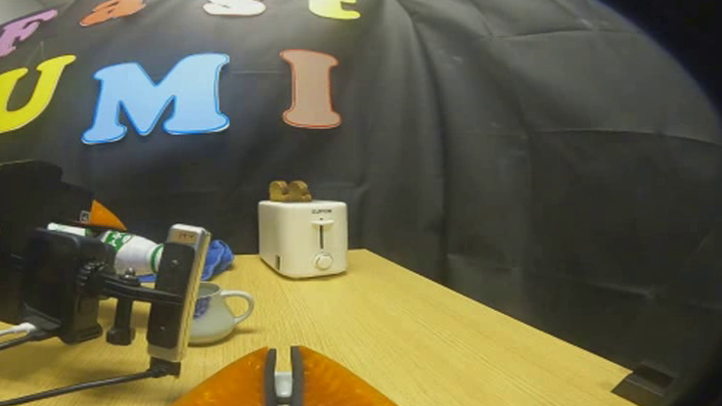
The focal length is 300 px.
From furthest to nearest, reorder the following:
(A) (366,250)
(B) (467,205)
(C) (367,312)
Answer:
1. (A) (366,250)
2. (B) (467,205)
3. (C) (367,312)

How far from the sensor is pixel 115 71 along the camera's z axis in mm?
485

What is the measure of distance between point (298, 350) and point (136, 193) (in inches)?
25.84

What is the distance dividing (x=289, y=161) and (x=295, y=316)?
1.491 ft

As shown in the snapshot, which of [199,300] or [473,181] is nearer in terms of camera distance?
[199,300]

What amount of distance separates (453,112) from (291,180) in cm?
44.5

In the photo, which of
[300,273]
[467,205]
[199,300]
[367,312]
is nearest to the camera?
[199,300]

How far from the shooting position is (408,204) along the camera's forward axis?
0.72 m

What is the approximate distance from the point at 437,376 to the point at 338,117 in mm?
687

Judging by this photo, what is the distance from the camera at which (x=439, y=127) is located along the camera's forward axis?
64.9cm

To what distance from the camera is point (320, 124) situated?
28.71 inches

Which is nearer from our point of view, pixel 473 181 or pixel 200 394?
pixel 200 394

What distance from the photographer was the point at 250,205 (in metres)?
0.67

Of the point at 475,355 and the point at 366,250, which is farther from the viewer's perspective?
the point at 366,250

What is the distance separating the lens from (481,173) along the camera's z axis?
1.938ft

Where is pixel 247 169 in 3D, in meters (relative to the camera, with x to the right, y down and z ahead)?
(-0.261, -0.094, 0.659)

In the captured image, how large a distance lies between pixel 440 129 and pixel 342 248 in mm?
387

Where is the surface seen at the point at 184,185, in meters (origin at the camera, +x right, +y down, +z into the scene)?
(-0.398, -0.059, 0.596)

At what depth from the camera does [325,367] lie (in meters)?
0.10

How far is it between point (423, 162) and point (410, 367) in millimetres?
533

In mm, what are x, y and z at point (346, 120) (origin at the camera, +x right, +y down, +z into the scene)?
(-23, -247, 759)

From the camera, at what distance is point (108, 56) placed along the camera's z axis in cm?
46.7

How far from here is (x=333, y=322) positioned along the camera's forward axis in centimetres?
34.7
